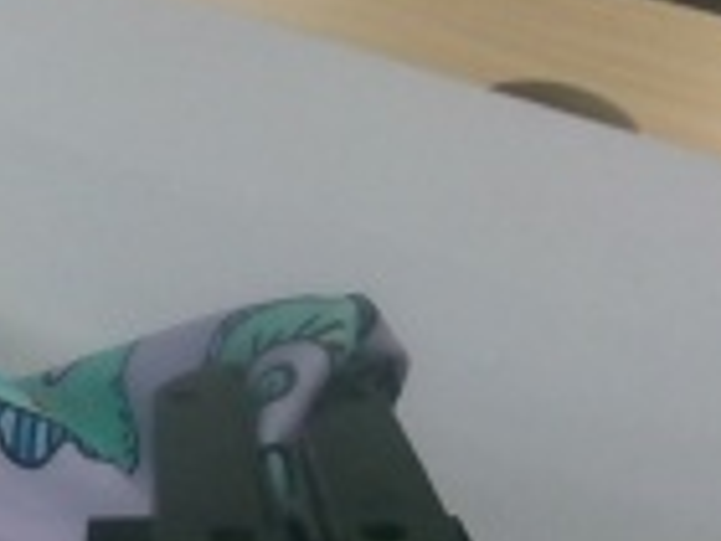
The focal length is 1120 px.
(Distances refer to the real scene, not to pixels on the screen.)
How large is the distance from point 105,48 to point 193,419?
0.227m

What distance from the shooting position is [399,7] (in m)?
0.376

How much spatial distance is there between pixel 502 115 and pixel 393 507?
0.222 meters

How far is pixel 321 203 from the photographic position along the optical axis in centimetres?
26.6

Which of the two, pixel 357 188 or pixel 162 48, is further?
pixel 162 48

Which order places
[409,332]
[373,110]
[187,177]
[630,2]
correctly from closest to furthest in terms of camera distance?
[409,332] → [187,177] → [373,110] → [630,2]

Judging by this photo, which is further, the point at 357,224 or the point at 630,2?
the point at 630,2

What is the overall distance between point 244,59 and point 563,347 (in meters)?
0.123

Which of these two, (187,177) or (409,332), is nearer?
(409,332)

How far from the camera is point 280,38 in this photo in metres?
0.316

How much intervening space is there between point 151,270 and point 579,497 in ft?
0.329

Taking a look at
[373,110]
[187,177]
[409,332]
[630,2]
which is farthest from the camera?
[630,2]

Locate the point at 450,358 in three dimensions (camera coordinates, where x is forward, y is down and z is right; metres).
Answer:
(0.235, 0.018, 0.018)

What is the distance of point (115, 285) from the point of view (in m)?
0.239

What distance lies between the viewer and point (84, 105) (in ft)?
0.938

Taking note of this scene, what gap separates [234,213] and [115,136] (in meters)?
0.041

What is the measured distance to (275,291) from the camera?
0.244 meters

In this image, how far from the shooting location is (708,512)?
0.213 metres

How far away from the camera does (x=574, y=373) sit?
0.235 meters

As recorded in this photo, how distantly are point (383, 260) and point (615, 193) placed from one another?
0.061 metres

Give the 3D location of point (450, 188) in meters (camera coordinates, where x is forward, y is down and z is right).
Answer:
(0.275, -0.019, 0.020)

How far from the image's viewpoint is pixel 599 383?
0.234 metres

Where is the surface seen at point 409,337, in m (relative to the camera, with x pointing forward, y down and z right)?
(0.238, 0.014, 0.009)
